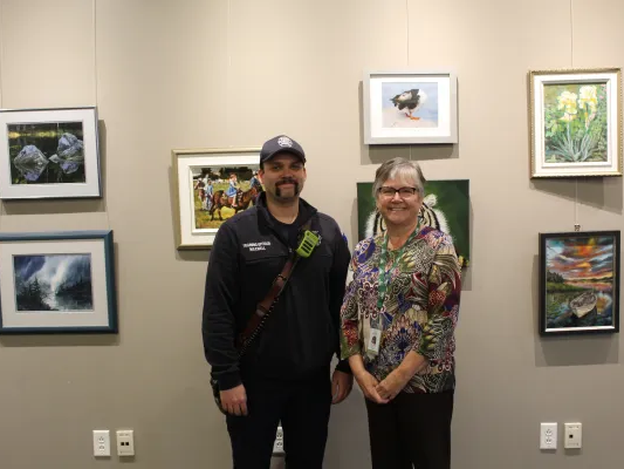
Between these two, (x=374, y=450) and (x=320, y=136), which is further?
(x=320, y=136)

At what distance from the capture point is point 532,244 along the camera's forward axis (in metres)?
1.79

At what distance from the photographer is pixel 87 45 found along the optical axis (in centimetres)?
184

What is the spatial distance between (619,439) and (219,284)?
1.85m

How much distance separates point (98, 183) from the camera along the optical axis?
1.84 m

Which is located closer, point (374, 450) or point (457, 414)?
point (374, 450)

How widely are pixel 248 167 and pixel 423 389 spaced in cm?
110

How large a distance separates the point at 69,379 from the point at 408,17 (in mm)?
2149

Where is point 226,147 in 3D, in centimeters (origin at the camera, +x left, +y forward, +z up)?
(36, 181, 37)

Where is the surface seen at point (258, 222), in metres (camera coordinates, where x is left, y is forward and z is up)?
(0.18, 1.44, 0.04)

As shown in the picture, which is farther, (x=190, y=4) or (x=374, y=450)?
(x=190, y=4)

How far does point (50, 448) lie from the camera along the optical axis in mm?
1933

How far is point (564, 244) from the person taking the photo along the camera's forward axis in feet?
5.77

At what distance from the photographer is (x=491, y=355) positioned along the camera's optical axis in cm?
181

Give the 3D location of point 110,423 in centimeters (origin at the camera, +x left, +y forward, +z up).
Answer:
(89, 192, -84)

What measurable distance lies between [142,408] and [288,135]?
4.47 ft

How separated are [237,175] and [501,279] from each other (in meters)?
1.22

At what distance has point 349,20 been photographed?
1779mm

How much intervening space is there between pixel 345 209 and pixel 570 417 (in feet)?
4.39

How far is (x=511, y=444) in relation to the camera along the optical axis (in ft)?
5.99

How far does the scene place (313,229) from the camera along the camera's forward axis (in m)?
1.46
